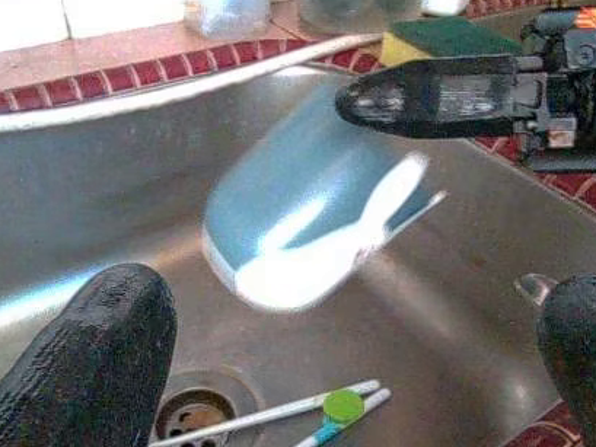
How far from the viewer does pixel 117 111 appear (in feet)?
1.215

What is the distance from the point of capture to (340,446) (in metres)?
0.355

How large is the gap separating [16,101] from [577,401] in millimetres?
357

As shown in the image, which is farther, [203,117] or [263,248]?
[203,117]

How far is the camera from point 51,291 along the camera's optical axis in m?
0.411

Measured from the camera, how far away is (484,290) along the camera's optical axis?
1.277 ft

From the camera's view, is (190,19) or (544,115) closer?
(544,115)

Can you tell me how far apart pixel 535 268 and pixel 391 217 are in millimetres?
140

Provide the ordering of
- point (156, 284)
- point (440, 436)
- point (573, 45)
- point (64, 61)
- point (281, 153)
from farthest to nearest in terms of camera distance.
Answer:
point (64, 61), point (440, 436), point (281, 153), point (573, 45), point (156, 284)

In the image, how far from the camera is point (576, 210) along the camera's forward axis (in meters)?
0.320

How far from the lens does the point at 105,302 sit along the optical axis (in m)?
0.085

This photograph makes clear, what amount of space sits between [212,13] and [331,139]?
22.8 cm

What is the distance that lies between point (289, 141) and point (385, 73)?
5.2 cm

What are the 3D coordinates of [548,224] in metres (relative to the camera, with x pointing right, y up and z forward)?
(0.145, -0.001, 0.335)

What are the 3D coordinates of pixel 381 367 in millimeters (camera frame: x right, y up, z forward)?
(58, -100, 402)

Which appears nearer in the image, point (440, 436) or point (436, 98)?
point (436, 98)

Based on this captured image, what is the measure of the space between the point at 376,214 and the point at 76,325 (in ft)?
0.623

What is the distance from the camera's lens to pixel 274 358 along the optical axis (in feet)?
1.330

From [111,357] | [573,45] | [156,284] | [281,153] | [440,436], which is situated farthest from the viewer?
[440,436]

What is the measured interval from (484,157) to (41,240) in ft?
0.961

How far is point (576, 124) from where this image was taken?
208mm

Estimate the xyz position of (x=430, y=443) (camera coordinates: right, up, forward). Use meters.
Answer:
(0.083, -0.138, 0.357)

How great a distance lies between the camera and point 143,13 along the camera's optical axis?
0.451 meters
